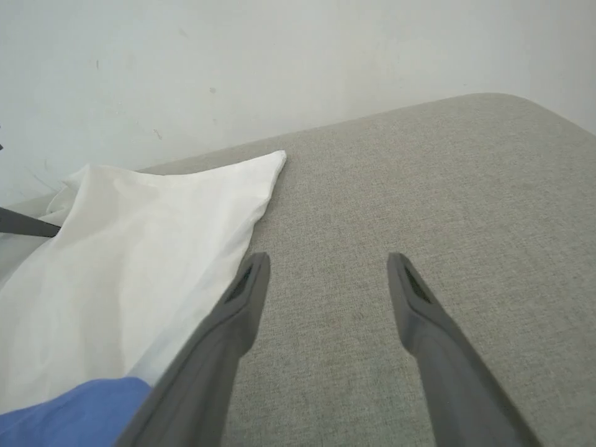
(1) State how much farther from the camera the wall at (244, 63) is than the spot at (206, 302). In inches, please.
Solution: The extra depth of the wall at (244, 63) over the spot at (206, 302) is 11.4 in.
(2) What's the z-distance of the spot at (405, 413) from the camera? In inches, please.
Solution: The depth of the spot at (405, 413) is 5.6 in.
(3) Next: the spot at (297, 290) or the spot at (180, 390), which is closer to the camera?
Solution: Between the spot at (297, 290) and the spot at (180, 390), the lens is nearest to the spot at (180, 390).
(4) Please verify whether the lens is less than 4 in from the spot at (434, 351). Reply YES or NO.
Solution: YES
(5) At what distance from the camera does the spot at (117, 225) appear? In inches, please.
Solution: The distance from the camera to the spot at (117, 225) comes out to 11.5 in.
